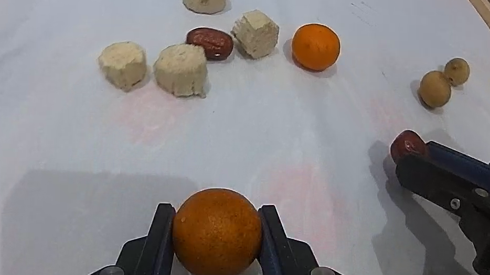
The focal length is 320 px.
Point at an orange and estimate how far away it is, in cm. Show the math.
Location: (217, 230)
Endpoints: (172, 233), (261, 233)
Apparent size = 261 - 172 = 89 px
True size ≈ 2.9 cm
Distance from the camera = focal length · true size / apparent size = 320 · 2.9 / 89 = 10.4 cm
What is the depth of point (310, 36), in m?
0.19
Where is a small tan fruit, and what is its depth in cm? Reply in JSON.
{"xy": [435, 90], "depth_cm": 19.0}
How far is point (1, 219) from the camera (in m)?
0.13
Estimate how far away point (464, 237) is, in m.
0.15
